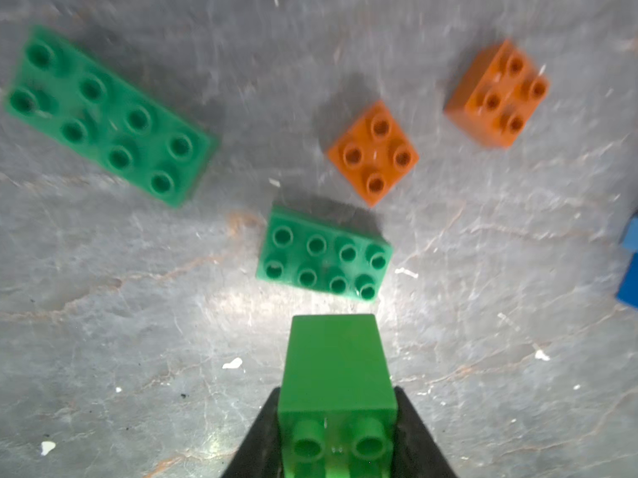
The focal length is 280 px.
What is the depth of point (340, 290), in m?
0.141
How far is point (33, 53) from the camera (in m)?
0.096
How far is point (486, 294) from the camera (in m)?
0.186
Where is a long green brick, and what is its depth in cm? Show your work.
Location: (67, 95)
Edges: (84, 156), (128, 83)
Apparent span = sqrt((128 - 84)^2 + (156 - 83)^2) = 85 px
Physical span: about 3.2 cm
Distance from the camera = focal length * physical span / apparent span = 280 * 3.2 / 85 = 10.5 cm
